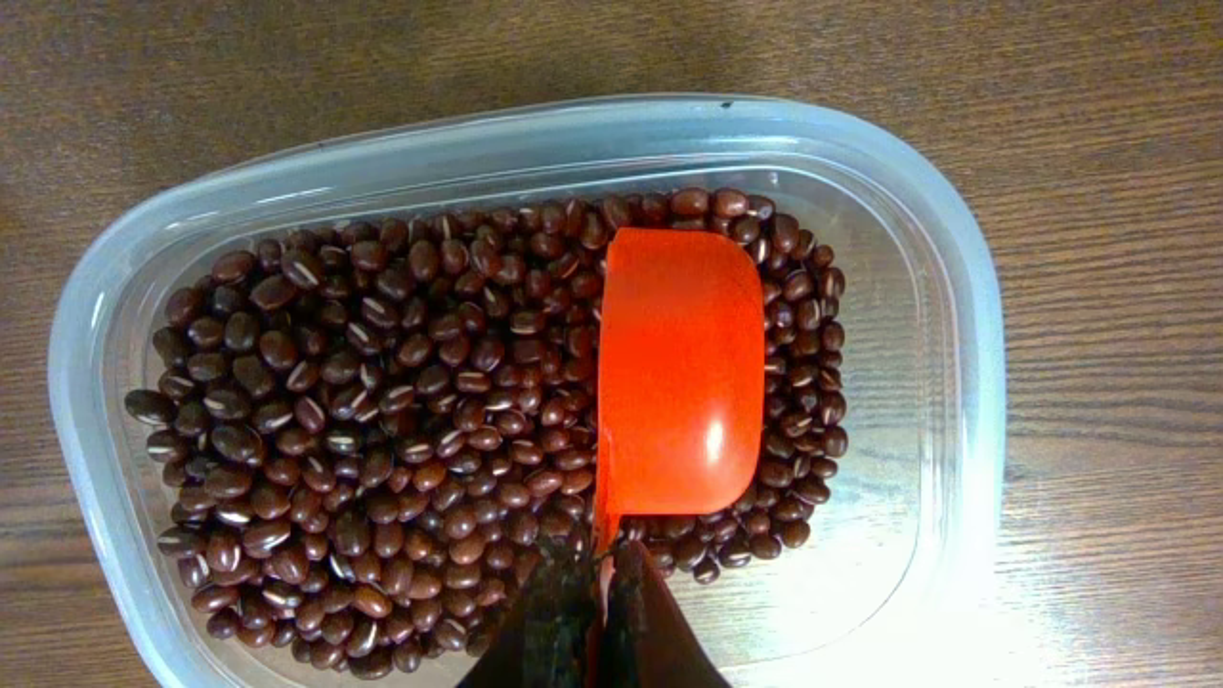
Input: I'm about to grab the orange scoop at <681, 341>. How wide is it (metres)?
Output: 0.030 metres
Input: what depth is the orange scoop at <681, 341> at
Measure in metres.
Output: 0.109 metres
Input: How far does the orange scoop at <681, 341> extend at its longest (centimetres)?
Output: 5.3 centimetres
